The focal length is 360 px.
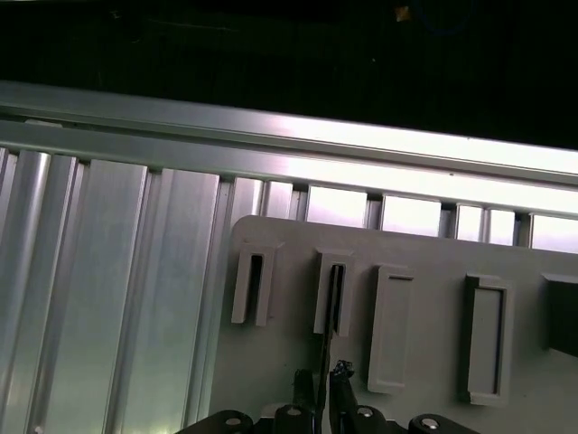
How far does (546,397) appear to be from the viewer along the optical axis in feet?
0.578

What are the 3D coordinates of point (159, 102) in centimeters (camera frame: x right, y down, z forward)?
(-6.8, -6.4, 19.0)

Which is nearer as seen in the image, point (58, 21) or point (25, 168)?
point (25, 168)

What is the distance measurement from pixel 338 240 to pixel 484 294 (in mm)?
74

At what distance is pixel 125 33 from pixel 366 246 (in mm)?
1047

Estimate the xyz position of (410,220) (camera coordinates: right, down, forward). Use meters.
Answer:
(0.064, -0.001, 0.188)

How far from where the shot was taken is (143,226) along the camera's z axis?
187mm

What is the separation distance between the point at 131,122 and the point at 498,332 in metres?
0.212

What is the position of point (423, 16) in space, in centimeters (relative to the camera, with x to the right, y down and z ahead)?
(38.4, -58.3, 100.6)

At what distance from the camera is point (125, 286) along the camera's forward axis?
184mm

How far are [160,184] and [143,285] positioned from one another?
2.08 inches

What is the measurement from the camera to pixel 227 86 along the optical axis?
0.967 metres

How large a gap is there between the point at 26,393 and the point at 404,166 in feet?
0.751

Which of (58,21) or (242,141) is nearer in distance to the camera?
(242,141)

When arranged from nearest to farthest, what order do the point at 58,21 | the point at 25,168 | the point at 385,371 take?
1. the point at 385,371
2. the point at 25,168
3. the point at 58,21

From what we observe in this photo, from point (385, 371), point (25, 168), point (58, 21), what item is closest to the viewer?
point (385, 371)

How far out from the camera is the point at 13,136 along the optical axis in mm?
189

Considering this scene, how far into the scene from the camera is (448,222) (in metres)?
0.190

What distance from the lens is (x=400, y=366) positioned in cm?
16.8

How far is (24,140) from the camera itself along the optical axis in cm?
18.9

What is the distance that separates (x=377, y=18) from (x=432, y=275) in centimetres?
103.2

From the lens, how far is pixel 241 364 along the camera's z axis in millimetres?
178

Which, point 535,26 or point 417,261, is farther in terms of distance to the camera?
point 535,26
